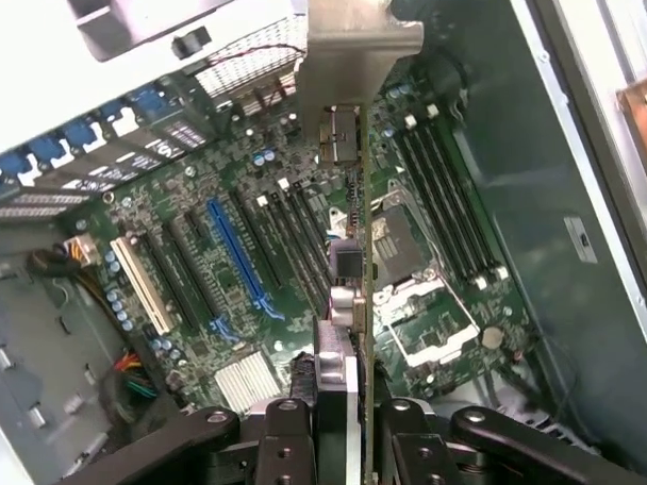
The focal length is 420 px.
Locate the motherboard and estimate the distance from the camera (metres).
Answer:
(192, 296), 0.352 metres

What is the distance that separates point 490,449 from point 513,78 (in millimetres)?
212

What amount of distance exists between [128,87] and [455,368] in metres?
0.332

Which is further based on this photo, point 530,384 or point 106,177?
point 530,384

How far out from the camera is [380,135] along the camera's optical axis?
0.353 meters

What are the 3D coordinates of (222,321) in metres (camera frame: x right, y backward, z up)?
(-0.084, -0.349, -0.067)

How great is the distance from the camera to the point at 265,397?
1.175 ft

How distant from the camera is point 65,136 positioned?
0.229m

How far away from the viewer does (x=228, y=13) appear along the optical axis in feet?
0.638

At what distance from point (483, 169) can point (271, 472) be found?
31.5 cm

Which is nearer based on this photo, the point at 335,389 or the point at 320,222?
the point at 335,389

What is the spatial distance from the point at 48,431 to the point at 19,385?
3.1 cm

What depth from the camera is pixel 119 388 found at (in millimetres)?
297

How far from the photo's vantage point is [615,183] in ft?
0.703

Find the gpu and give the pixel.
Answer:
(350, 273)

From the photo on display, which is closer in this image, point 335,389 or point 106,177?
point 335,389

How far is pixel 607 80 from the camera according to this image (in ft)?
1.272

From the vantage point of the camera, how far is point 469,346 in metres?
0.372

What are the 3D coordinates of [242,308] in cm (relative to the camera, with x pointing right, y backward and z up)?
(-6.9, -35.6, -5.7)
